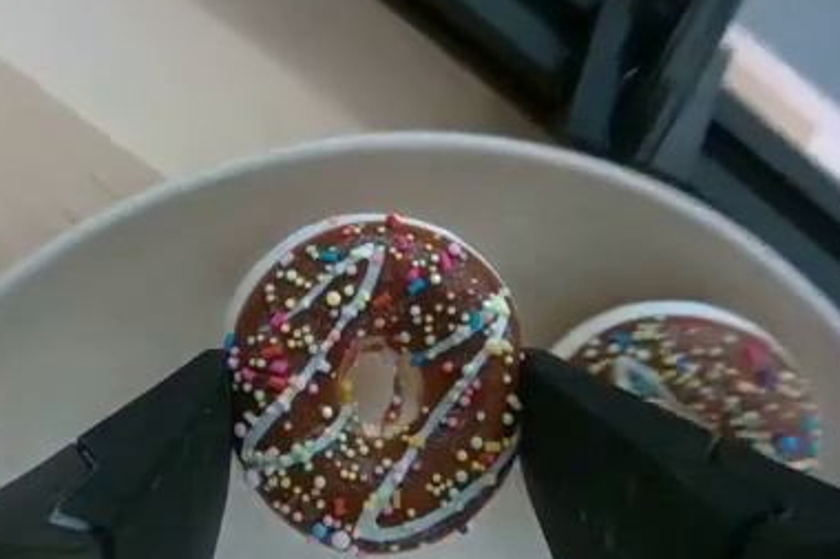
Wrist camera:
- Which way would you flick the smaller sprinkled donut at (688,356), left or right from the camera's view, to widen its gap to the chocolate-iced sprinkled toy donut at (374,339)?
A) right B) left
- A
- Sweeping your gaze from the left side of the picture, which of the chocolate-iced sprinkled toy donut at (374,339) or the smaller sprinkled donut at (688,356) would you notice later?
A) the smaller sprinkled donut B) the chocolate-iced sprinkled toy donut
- A
